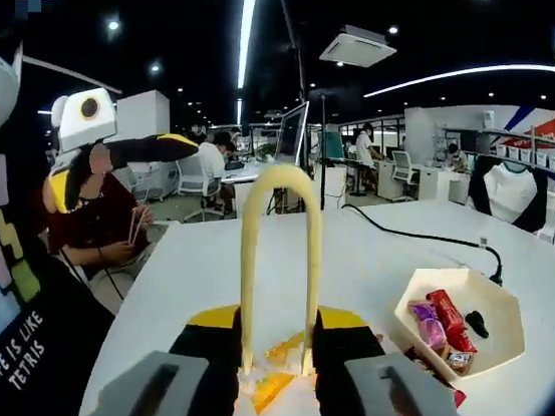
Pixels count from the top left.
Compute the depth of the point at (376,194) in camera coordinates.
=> 4.09m
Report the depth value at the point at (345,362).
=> 0.05m
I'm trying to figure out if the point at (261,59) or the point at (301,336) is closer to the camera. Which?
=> the point at (301,336)
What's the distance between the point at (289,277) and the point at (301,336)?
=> 0.13m
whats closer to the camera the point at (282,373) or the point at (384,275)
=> the point at (282,373)
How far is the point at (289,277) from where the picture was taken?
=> 0.32m
